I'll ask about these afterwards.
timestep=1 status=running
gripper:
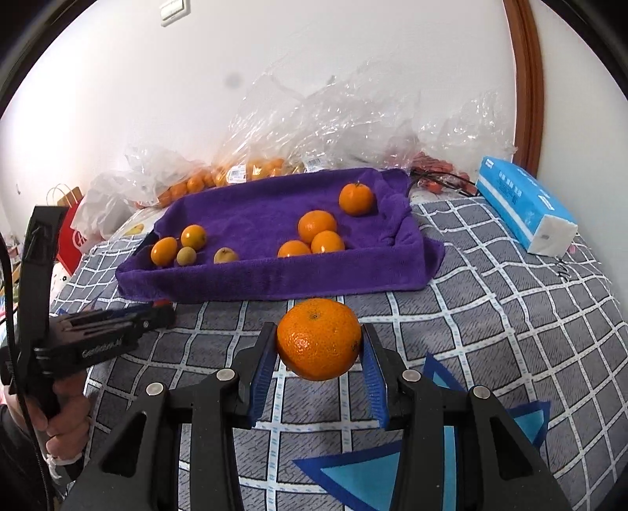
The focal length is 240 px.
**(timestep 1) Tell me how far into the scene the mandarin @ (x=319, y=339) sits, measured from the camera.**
101 mm

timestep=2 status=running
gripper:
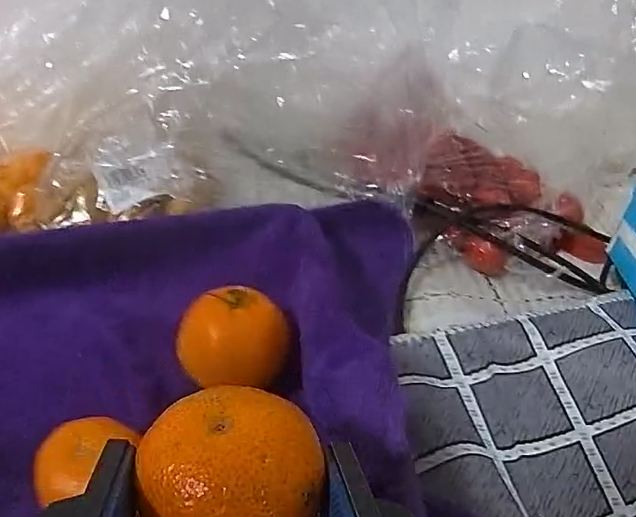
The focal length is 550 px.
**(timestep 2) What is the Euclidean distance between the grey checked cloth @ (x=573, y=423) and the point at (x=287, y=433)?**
142 mm

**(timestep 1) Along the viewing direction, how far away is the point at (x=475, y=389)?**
64 mm

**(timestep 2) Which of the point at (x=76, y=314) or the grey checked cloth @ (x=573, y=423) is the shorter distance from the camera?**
the grey checked cloth @ (x=573, y=423)

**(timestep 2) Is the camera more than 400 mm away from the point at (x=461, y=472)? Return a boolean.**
false

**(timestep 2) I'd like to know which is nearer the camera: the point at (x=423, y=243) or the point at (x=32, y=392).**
the point at (x=32, y=392)

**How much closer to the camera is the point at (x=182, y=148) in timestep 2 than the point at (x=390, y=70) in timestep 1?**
63 mm

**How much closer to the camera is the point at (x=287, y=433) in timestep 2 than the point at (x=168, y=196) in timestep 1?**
330 mm

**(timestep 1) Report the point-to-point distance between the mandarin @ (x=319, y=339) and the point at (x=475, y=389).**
67 mm

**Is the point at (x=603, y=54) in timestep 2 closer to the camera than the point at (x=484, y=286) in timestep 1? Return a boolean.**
false

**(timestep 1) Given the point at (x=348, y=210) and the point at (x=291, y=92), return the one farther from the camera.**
the point at (x=291, y=92)

